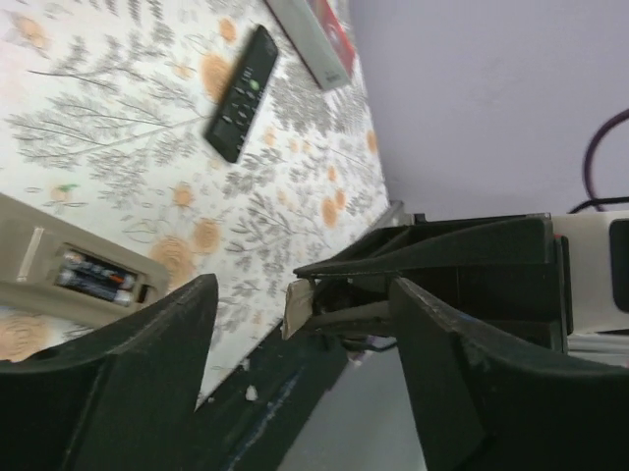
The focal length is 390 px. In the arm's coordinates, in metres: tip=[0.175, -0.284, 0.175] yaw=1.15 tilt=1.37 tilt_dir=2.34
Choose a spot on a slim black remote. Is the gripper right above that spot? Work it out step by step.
Slim black remote: at (228, 130)
Where the gripper would land: (95, 300)
Offset right in the image ≈ 0.092 m
Offset up in the image ≈ 0.153 m
Image right, in the arm's axes = (cos(yaw), sin(yaw)) = (cos(1.15), sin(1.15)) = (0.408, 0.913)
Image up, in the arm's axes = (-sin(yaw), cos(yaw)) = (-0.913, 0.408)
Move = offset right × image right + offset up × image up = 0.092 × (0.408, 0.913) + 0.153 × (-0.913, 0.408) = (-0.102, 0.146) m
Goal = tip + move = (0.175, -0.284) + (-0.102, 0.146) = (0.073, -0.138) m
Distance to move = √((-0.102)² + 0.146²) = 0.178 m
Lined up (within 0.02 m)? 0.178 ≥ 0.02, so no
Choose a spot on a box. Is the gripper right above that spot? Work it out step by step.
Box: at (309, 22)
Where the gripper would land: (95, 300)
Offset right in the image ≈ 0.173 m
Offset up in the image ≈ 0.319 m
Image right, in the arm's axes = (cos(yaw), sin(yaw)) = (cos(1.15), sin(1.15)) = (0.408, 0.913)
Image up, in the arm's axes = (-sin(yaw), cos(yaw)) = (-0.913, 0.408)
Move = offset right × image right + offset up × image up = 0.173 × (0.408, 0.913) + 0.319 × (-0.913, 0.408) = (-0.221, 0.288) m
Goal = tip + move = (0.175, -0.284) + (-0.221, 0.288) = (-0.046, 0.004) m
Distance to move = √((-0.221)² + 0.288²) = 0.363 m
Lined up (within 0.02 m)? 0.363 ≥ 0.02, so no
